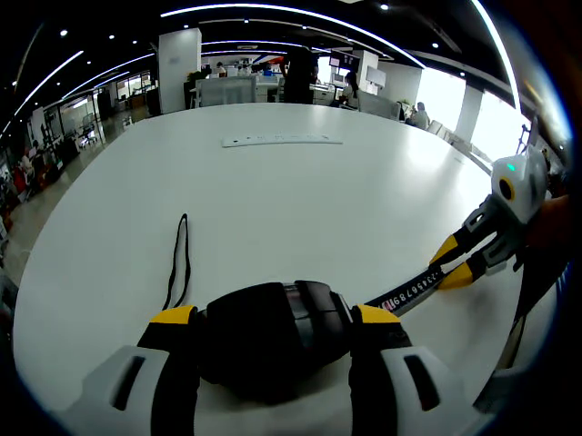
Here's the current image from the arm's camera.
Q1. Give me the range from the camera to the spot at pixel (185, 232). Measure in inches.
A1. 7.5 in

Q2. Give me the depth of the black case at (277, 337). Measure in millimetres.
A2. 69 mm

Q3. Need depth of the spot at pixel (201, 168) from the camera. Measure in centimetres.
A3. 30.2 cm

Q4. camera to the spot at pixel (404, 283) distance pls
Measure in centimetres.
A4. 16.5 cm

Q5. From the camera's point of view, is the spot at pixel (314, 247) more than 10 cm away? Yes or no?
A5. yes

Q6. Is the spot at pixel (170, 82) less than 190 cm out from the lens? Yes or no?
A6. no

